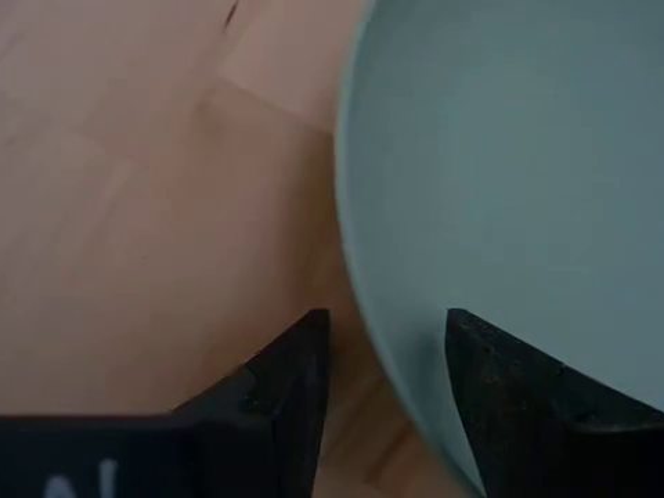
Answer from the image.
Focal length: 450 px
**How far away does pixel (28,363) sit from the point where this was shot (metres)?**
0.099 metres

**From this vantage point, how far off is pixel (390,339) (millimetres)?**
107 millimetres

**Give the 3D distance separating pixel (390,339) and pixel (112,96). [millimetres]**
94 millimetres

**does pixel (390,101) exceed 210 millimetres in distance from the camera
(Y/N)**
N

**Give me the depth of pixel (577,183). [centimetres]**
13.2 centimetres

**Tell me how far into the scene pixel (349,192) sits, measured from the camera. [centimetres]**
11.0 centimetres

